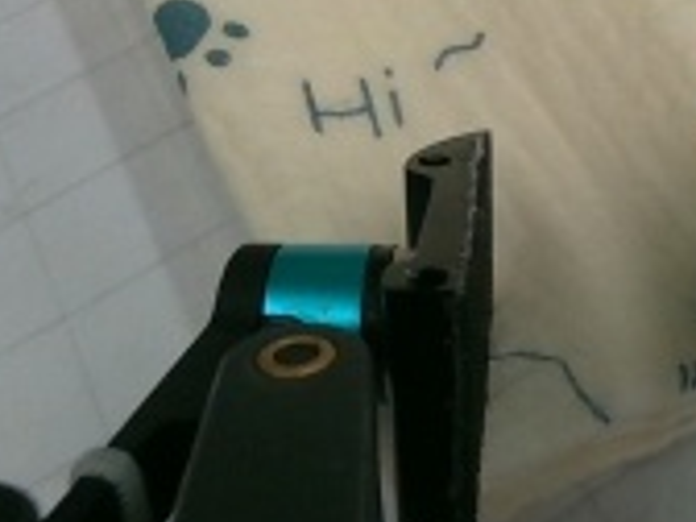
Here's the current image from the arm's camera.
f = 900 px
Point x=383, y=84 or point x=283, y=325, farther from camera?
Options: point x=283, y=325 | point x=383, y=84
point x=383, y=84
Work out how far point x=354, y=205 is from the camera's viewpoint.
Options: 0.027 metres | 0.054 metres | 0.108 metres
0.108 metres
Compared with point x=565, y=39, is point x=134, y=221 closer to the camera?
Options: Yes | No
No
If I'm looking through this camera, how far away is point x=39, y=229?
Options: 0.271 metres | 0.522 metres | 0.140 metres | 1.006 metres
0.140 metres
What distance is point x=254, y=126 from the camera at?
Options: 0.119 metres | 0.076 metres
0.119 metres
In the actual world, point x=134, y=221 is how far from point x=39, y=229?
0.015 metres
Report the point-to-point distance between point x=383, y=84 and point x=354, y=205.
0.017 metres
